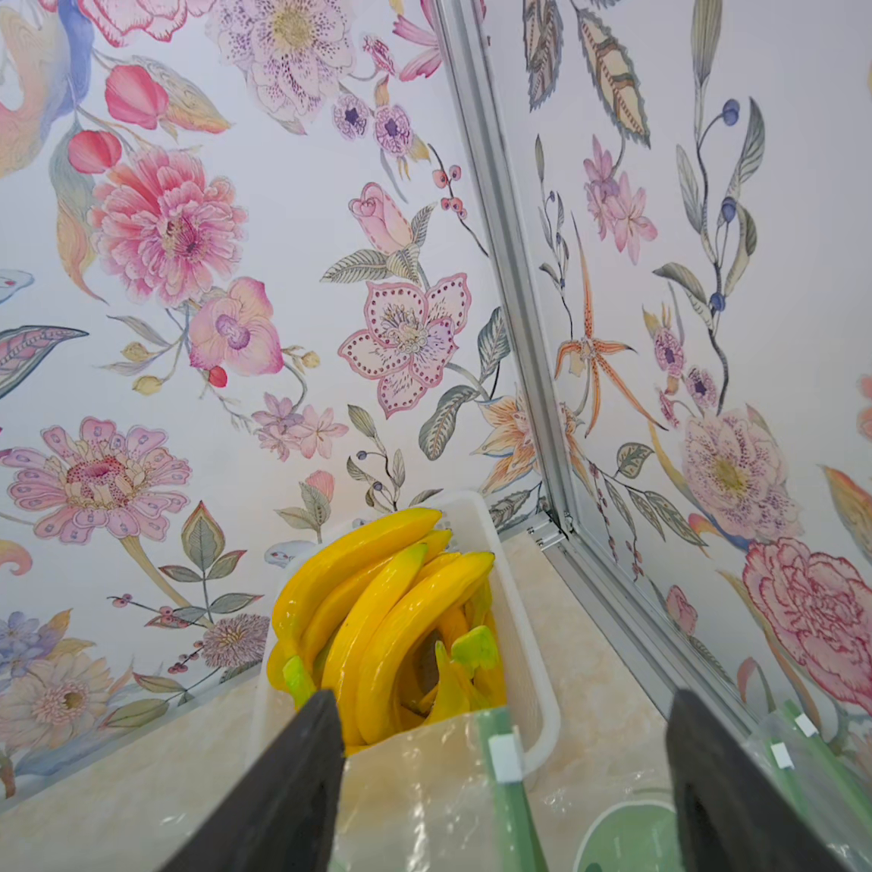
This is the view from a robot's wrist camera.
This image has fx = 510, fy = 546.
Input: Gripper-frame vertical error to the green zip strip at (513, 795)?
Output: Down: 0.122 m.
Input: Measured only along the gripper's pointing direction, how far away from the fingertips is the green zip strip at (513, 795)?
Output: 0.059 m.
